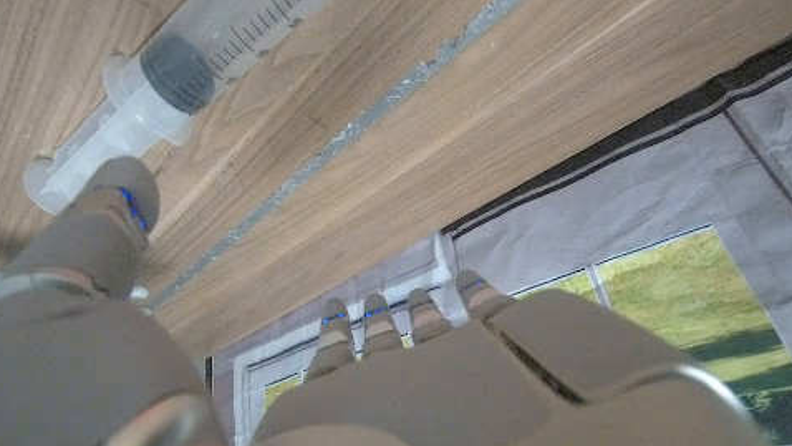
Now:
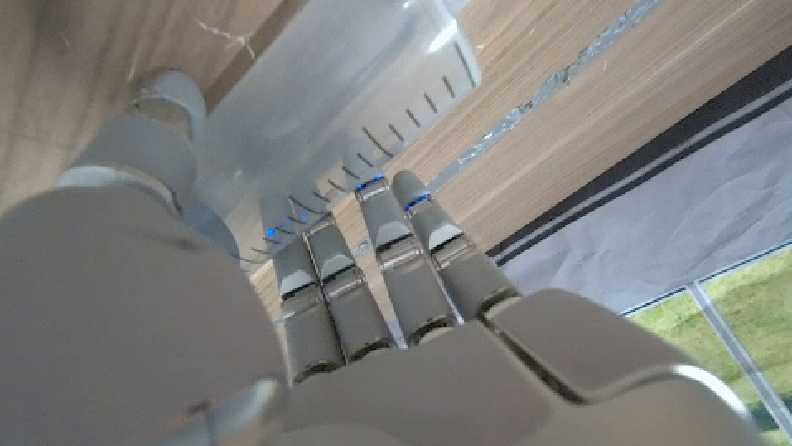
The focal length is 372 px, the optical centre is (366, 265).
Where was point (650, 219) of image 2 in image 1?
[571, 212]
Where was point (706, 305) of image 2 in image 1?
[598, 284]
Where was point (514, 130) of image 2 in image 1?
[429, 83]
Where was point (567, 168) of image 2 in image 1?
[500, 148]
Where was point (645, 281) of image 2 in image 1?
[558, 260]
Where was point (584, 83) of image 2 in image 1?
[480, 58]
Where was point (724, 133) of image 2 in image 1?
[639, 149]
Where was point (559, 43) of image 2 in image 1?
[442, 13]
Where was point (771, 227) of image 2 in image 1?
[656, 227]
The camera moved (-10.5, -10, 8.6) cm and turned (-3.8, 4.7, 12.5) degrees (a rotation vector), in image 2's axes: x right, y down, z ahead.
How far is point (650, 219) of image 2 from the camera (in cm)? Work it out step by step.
Match in image 1: (571, 212)
Lens distortion: small
Without the rotation = (571, 212) rotated by (3.8, -4.7, -12.5) degrees = (518, 150)
Disparity in x = 518 − 650 = -132 px
Pixels from centre = 518 − 366 = 152 px
Depth = (focal length × move right − pixels from centre × move ahead) ÷ disparity = (372 × (-10.5) − 152 × 8.6) ÷ (-132) = (-3906 − 1307.2) ÷ (-132) = -5213.2 ÷ (-132) = 39.5 cm
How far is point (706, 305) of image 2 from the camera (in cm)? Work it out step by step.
Match in image 1: (598, 284)
Lens distortion: small
Without the rotation = (598, 284) rotated by (3.8, -4.7, -12.5) degrees = (555, 214)
Disparity in x = 555 − 706 = -151 px
Pixels from centre = 555 − 366 = 189 px
Depth = (focal length × move right − pixels from centre × move ahead) ÷ disparity = (372 × (-10.5) − 189 × 8.6) ÷ (-151) = (-3906 − 1625.4) ÷ (-151) = -5531.4 ÷ (-151) = 36.6 cm
